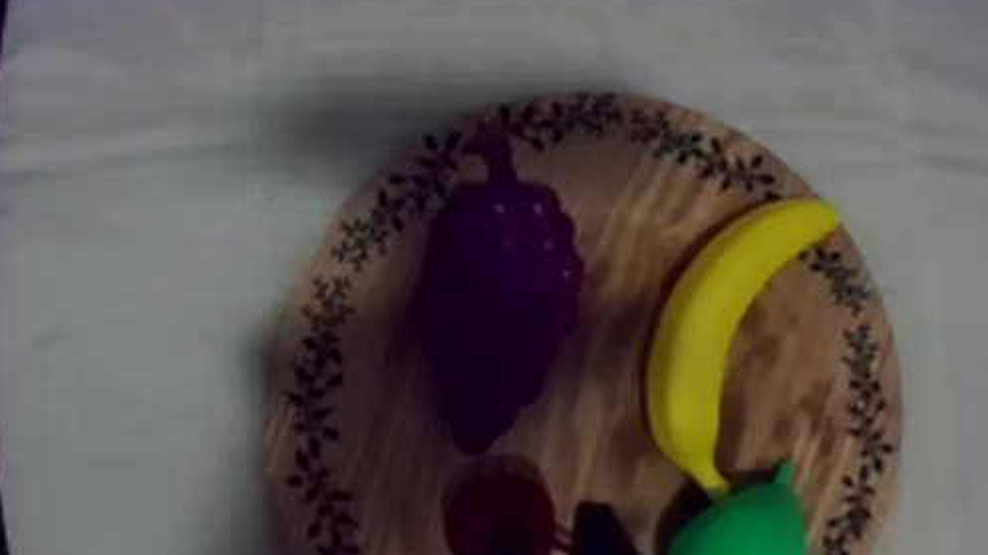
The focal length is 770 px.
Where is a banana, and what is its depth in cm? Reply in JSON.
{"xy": [766, 237], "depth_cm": 34.8}
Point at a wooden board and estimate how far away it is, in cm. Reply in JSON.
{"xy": [655, 172], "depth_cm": 37.2}
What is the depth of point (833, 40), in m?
0.409
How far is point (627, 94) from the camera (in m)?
0.376
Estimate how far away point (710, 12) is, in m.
0.390
